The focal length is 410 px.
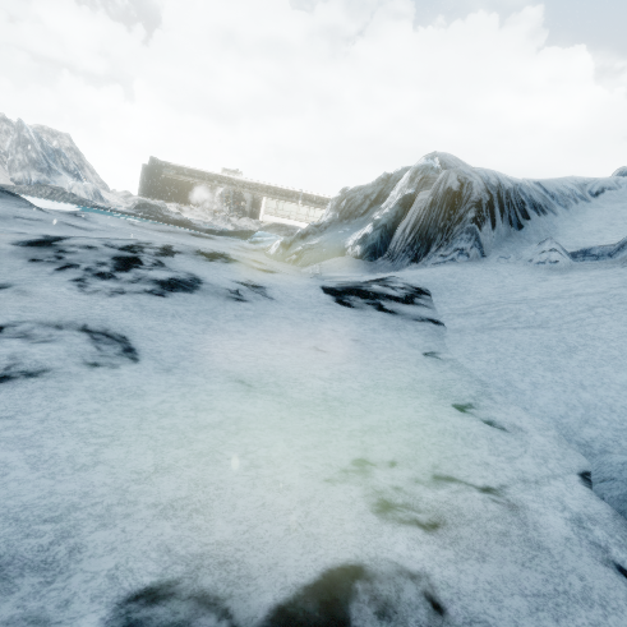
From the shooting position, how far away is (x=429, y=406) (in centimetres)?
279

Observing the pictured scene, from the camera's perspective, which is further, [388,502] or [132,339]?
[132,339]

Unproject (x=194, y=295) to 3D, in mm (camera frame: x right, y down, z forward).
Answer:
(-1254, -191, 4210)

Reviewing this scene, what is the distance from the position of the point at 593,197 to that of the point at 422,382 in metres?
11.6

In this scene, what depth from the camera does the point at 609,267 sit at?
22.5 feet

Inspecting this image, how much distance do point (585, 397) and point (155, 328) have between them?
3.22m

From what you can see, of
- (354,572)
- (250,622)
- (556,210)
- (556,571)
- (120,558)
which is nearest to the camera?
(250,622)

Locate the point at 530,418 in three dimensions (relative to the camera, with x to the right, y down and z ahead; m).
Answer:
(1.44, 0.69, 2.85)

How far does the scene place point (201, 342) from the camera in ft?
10.2

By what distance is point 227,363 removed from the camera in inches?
111

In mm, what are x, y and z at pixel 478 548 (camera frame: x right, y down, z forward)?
(557, 801, 1467)

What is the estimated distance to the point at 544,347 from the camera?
4.14 m

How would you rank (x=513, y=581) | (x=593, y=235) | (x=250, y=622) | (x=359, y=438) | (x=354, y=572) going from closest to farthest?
(x=250, y=622) → (x=354, y=572) → (x=513, y=581) → (x=359, y=438) → (x=593, y=235)

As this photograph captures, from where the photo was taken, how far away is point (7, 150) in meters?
30.8

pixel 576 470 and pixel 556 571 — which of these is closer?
pixel 556 571

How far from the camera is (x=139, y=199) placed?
30.1 metres

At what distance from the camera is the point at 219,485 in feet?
4.98

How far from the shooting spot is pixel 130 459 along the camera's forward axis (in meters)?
1.57

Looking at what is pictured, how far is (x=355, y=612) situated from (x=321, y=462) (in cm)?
74

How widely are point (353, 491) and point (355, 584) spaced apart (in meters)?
0.47

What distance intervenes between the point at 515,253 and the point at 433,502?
7.92 meters

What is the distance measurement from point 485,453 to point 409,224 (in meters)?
8.91

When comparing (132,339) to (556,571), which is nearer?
(556,571)
